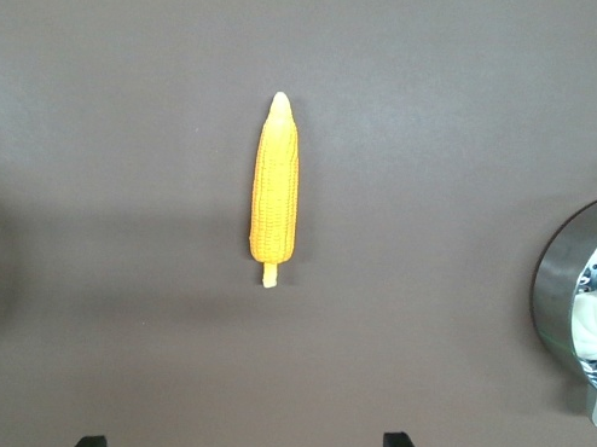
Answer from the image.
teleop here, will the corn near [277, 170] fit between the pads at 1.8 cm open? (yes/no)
No.
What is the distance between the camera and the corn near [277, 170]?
0.486 m, roughly.
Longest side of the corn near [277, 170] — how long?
0.209 m.
